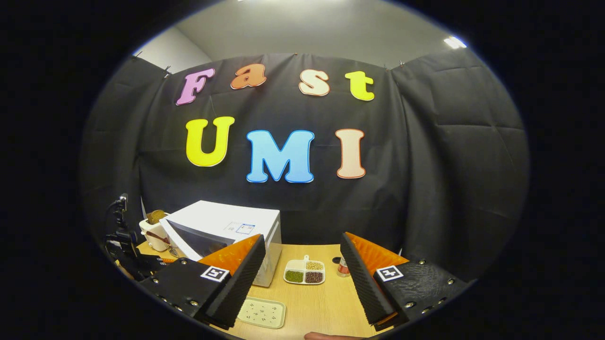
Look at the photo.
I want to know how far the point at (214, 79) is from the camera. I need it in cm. Roughly 66.5 cm
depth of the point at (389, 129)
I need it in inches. Roughly 28.3 in
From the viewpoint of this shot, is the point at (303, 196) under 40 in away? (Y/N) Y
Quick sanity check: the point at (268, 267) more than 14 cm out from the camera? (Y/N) Y
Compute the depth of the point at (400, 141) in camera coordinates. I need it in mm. Roughly 691 mm
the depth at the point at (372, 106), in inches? Roughly 28.4 in
